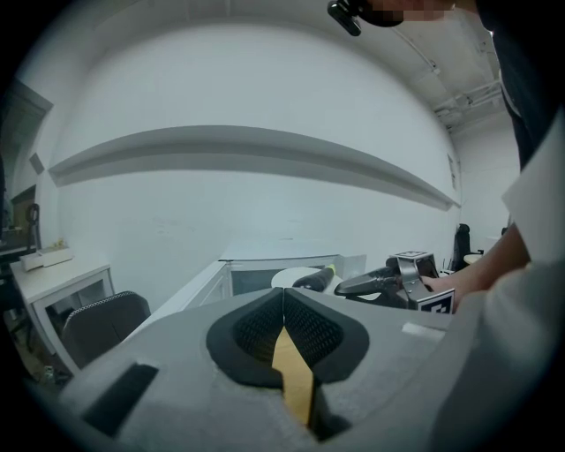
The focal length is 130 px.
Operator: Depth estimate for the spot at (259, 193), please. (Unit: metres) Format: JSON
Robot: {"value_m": 0.675}
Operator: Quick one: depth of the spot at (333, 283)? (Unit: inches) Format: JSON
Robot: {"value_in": 9.6}
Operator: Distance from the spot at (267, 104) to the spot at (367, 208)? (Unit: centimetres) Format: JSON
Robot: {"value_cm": 87.0}
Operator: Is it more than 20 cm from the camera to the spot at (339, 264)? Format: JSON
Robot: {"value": true}
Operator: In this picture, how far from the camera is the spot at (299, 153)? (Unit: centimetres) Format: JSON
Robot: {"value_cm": 71.6}
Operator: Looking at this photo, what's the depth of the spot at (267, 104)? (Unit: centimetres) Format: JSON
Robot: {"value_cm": 49.5}
